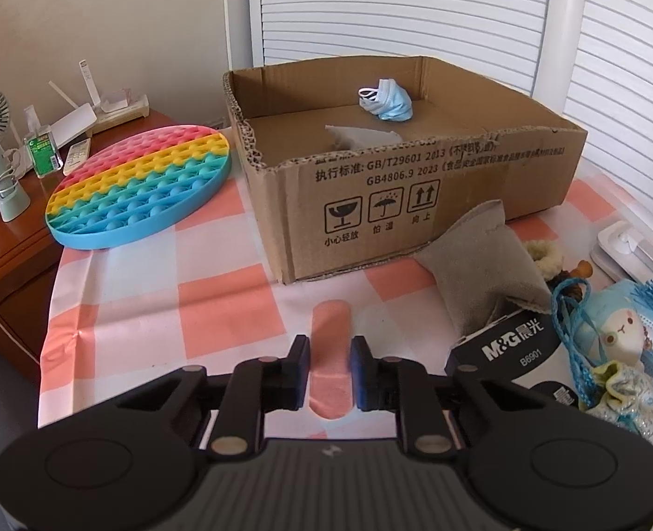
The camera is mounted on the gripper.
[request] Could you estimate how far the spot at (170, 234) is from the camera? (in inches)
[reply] 9.4 inches.
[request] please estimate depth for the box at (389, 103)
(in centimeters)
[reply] 30.7 centimeters.
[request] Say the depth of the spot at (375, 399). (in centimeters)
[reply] 10.5 centimeters.
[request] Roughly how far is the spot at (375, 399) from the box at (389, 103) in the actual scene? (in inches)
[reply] 11.3 inches.
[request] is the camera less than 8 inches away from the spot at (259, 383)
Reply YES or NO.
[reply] YES.
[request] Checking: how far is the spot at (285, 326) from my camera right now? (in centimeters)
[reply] 18.2 centimeters.
